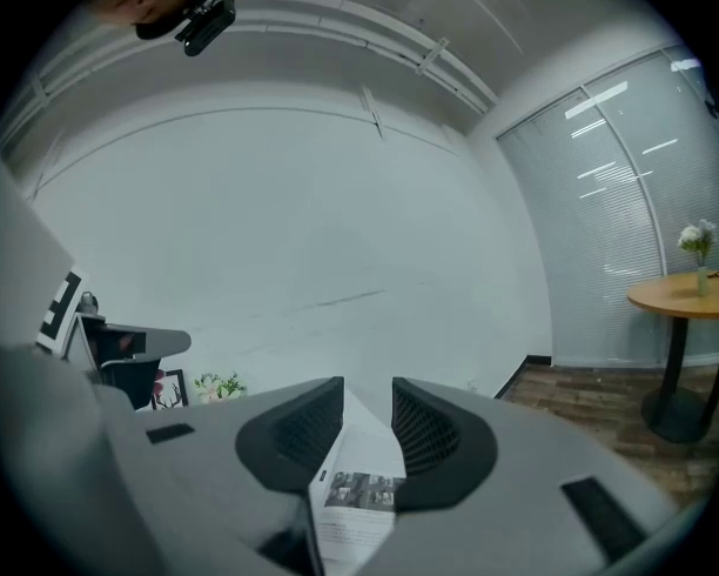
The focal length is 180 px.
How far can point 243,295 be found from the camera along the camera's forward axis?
0.55 meters

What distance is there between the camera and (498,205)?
55.69 inches

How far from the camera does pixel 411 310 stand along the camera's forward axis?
2.628 feet

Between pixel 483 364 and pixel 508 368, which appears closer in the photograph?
pixel 483 364

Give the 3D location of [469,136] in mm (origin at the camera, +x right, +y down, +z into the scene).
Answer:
(1229, -1712, 1444)

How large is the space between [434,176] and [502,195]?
38.14 inches

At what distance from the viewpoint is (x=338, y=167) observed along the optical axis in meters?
0.77

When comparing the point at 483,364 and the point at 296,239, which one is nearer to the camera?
the point at 296,239

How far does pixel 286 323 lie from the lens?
58.9 cm

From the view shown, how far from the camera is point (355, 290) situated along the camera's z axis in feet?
2.32

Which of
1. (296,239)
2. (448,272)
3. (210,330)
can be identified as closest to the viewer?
(210,330)

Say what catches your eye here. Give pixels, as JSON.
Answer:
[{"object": "photo page", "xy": [358, 496]}]

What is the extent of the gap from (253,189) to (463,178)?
1537 mm

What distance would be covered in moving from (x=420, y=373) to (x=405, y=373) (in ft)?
0.28

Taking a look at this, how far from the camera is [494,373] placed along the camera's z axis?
1034 millimetres

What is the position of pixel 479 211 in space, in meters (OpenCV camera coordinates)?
(0.995, -0.642, 1.234)

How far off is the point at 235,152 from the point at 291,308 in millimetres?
740

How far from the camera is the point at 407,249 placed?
2.770 ft
